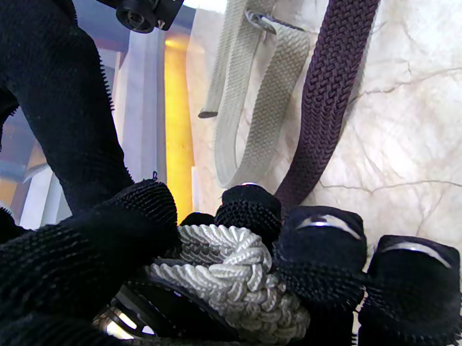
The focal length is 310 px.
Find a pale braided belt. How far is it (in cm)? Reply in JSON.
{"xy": [243, 288], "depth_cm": 7.5}
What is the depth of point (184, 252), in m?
0.090
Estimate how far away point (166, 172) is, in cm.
60.8
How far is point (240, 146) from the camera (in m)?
0.406
